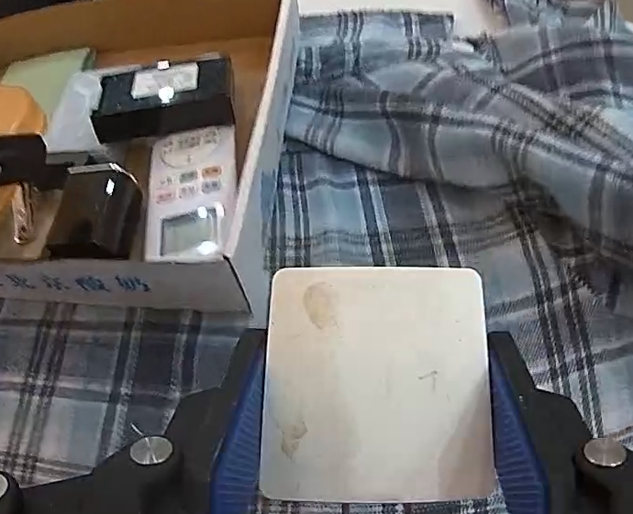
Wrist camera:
The white block at (x=373, y=381) lies at roughly 108 mm from the camera.
The white block at (x=373, y=381) and the plaid cloth at (x=557, y=175) are 121 mm apart.
Of the point at (x=349, y=338) and the plaid cloth at (x=557, y=175), the lower depth value goes to the point at (x=349, y=338).
